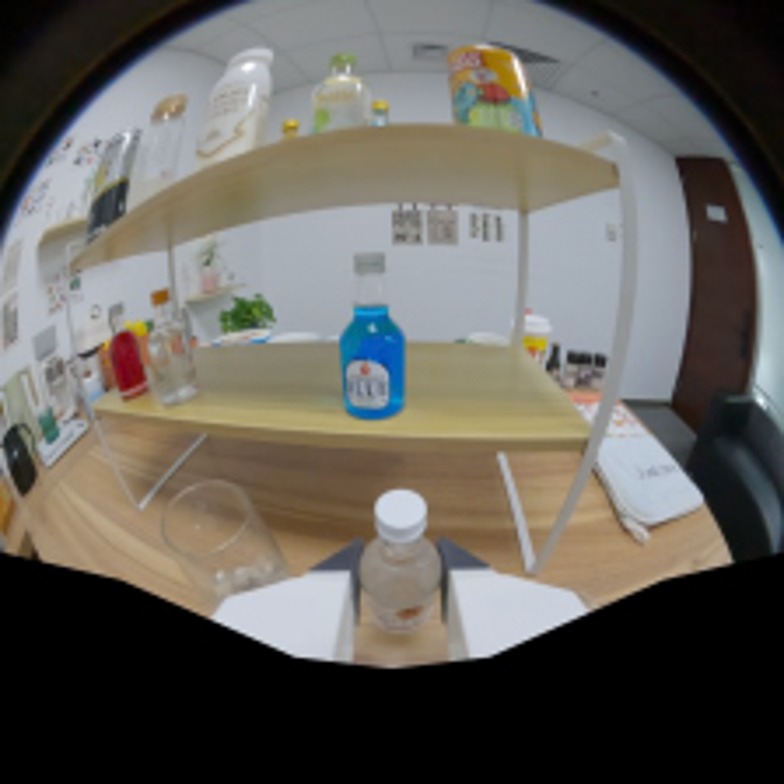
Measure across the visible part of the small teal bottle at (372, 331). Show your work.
True span ≈ 9.7 cm
Edge pixels: (372, 253), (372, 418)
Span in the image = 418 - 253 = 165 px
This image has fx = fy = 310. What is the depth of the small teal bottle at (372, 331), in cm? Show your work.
Depth = focal length · true span / span in the image = 310 · 9.7 / 165 = 18.2 cm
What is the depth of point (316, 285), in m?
1.924
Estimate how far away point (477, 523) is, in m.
0.299
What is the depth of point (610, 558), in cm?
22.1
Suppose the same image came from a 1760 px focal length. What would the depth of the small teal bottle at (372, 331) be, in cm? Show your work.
Depth = focal length · true span / span in the image = 1760 · 9.7 / 165 = 103.5 cm
